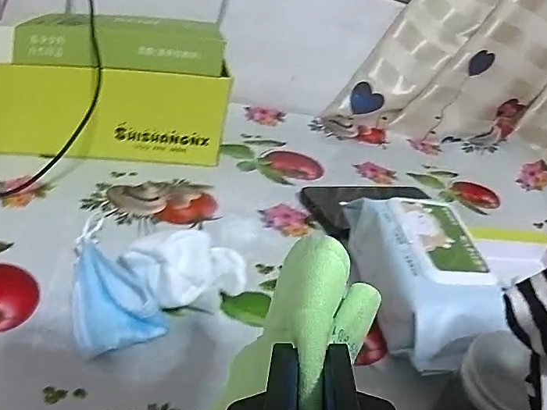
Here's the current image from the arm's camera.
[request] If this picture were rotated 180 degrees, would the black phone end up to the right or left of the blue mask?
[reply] Left
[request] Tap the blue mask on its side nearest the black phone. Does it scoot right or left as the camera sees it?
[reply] Left
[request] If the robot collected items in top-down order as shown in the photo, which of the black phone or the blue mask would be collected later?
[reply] The blue mask
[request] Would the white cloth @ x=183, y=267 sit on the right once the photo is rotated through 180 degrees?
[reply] Yes
